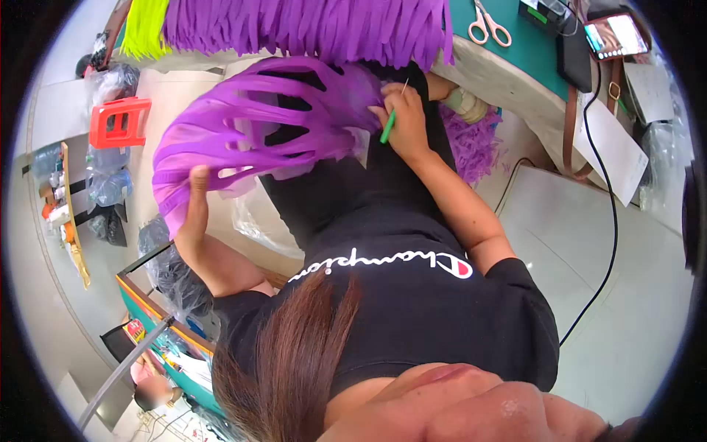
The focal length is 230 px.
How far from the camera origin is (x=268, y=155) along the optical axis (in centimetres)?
28.3

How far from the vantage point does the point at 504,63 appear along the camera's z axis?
0.206 meters

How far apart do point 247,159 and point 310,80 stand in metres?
0.152

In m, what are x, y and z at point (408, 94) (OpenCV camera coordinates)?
(0.085, -0.191, 0.313)

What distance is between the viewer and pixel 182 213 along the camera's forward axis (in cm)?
18.9

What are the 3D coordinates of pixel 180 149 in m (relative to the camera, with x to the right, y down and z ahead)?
(-0.181, -0.070, 0.176)

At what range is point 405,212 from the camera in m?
0.399

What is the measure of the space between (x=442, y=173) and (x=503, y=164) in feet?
2.713

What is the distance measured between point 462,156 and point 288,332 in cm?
82.9

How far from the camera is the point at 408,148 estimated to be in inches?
13.68

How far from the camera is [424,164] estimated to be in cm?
35.0

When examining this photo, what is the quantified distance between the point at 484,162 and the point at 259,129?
94.0cm

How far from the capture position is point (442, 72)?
0.326 m

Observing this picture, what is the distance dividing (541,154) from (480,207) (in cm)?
78.4

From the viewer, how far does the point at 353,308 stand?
0.689 feet

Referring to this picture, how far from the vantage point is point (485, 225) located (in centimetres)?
34.9

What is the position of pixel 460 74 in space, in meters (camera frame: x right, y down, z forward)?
(0.175, -0.233, 0.289)
